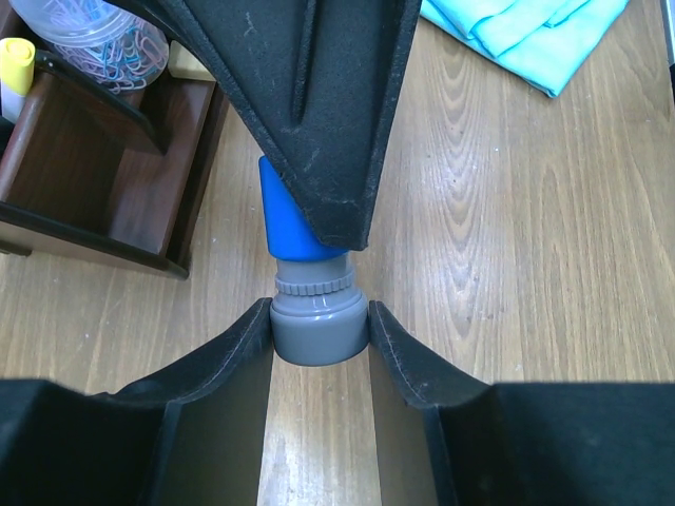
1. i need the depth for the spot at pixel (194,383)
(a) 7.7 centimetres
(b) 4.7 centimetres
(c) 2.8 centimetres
(a) 7.7 centimetres
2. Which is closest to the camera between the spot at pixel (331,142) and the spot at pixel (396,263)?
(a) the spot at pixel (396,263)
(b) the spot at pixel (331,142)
(b) the spot at pixel (331,142)
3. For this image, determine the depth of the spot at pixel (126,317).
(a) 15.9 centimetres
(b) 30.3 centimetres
(b) 30.3 centimetres
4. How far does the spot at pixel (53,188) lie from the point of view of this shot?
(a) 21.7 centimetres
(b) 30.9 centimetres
(a) 21.7 centimetres
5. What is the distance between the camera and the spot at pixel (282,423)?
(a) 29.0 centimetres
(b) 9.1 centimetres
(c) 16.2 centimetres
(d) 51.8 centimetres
(a) 29.0 centimetres
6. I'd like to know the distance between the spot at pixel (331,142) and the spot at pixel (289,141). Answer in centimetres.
1.0 centimetres
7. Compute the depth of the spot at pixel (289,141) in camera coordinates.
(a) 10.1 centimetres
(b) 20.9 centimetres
(a) 10.1 centimetres
